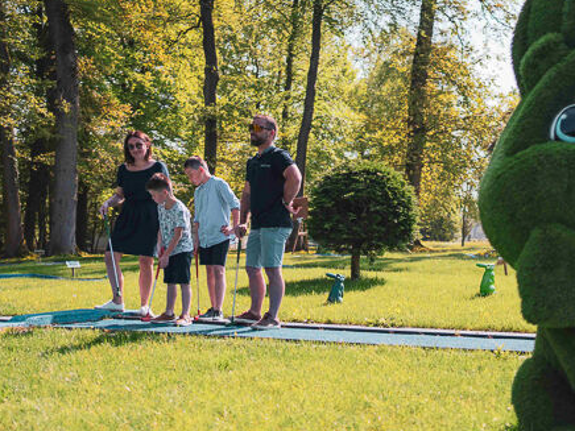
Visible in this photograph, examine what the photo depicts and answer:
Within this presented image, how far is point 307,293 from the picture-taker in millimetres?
11769

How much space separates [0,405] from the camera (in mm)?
5189

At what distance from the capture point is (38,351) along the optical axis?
23.4 ft

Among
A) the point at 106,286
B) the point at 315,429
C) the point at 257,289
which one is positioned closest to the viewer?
the point at 315,429

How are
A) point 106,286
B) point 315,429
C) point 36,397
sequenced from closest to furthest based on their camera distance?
point 315,429 → point 36,397 → point 106,286

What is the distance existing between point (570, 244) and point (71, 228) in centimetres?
2343

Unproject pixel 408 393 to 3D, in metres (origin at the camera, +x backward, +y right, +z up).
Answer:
(-4.91, 0.91, -1.34)

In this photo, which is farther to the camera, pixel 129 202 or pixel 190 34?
pixel 190 34

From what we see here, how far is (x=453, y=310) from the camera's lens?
9219 mm

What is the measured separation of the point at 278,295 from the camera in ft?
26.7

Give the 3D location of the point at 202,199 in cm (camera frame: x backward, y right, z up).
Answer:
(-841, -96, 20)

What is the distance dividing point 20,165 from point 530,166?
36.1 m

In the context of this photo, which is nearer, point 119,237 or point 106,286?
point 119,237

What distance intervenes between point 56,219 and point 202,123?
22.6ft

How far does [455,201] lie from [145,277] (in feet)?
92.4

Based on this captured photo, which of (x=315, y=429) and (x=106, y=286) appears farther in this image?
(x=106, y=286)

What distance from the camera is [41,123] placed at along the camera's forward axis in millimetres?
25310

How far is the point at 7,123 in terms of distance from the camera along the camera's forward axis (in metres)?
25.2

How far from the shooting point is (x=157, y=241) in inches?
345

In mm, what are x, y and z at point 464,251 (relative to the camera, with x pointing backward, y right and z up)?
(-29072, 8033, -1633)

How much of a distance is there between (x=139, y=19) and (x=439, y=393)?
22927 millimetres

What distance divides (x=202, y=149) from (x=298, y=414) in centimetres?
2949

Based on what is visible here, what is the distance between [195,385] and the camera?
213 inches
